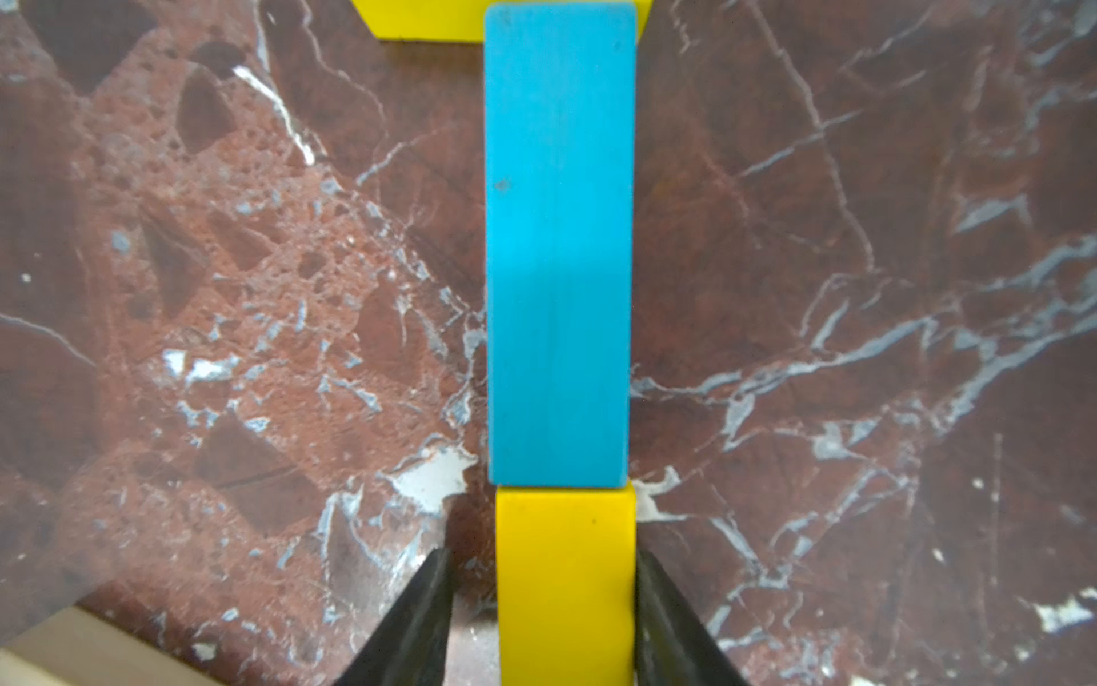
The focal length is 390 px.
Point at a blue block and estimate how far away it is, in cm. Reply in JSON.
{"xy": [557, 51], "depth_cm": 7.4}
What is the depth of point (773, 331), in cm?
9.2
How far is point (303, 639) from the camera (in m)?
0.102
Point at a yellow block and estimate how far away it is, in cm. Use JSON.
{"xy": [565, 532], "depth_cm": 8.1}
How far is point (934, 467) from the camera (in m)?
0.093
